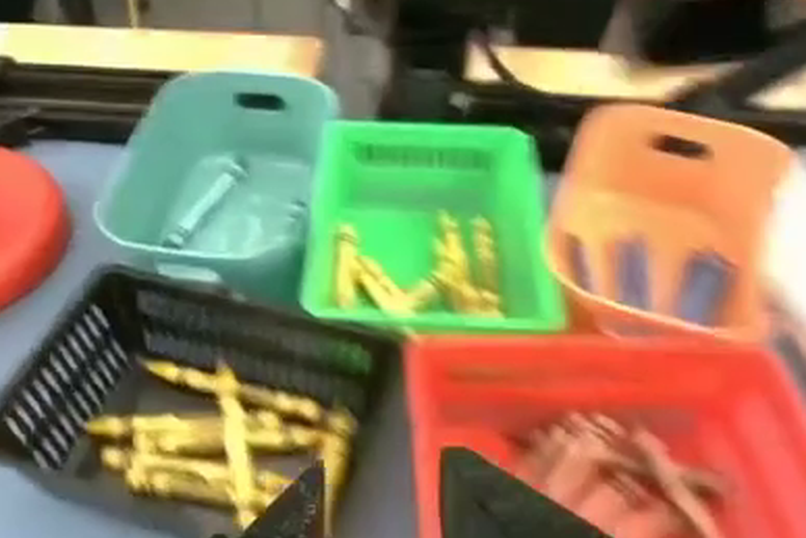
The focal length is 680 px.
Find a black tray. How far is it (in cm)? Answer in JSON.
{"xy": [144, 316], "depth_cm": 33.1}
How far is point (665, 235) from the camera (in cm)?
39.1
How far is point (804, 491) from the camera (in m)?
0.250
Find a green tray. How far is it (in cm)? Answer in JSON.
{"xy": [404, 171], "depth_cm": 40.2}
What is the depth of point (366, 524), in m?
0.293
